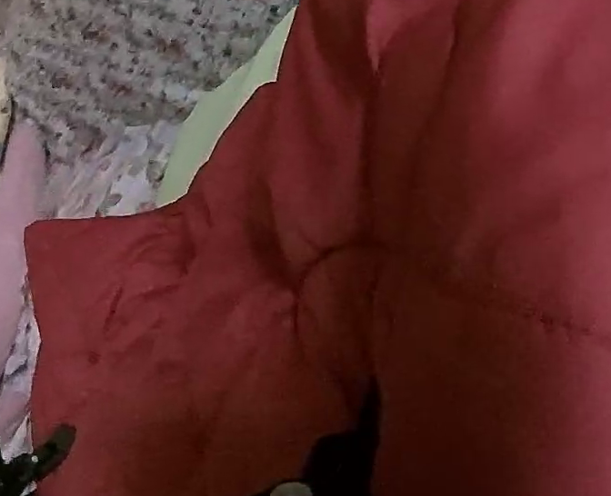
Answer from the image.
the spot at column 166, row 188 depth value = 74.5cm.
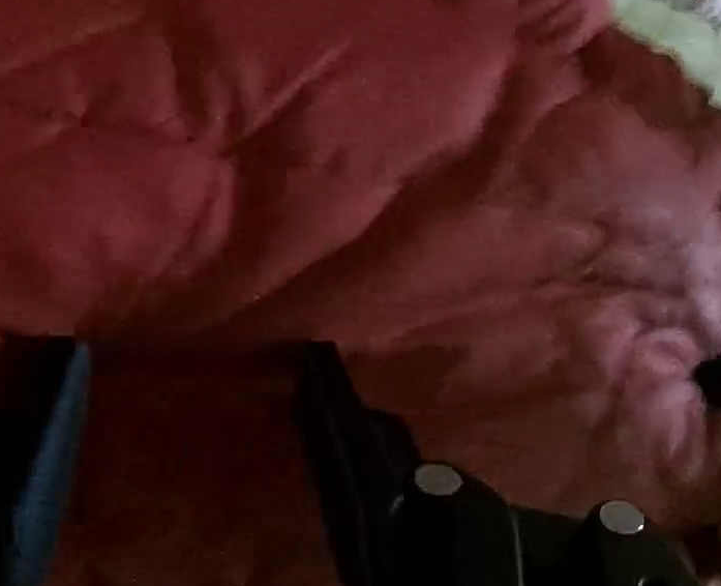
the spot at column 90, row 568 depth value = 9.7cm.
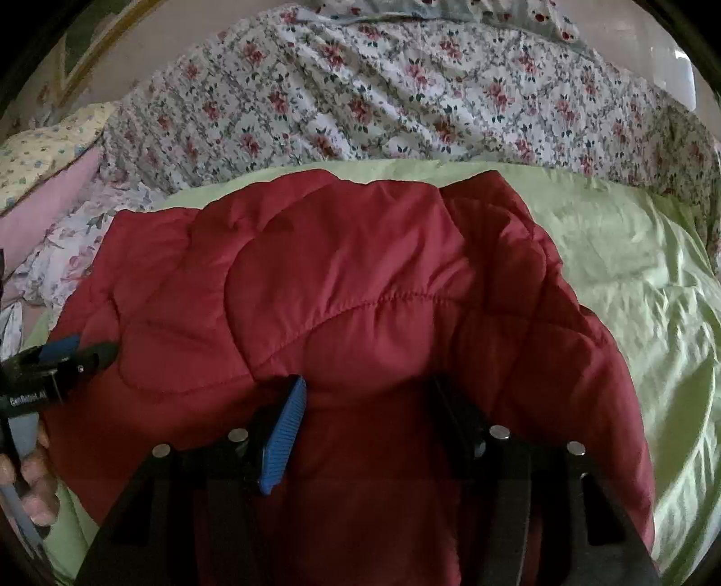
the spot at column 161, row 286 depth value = 13.4cm.
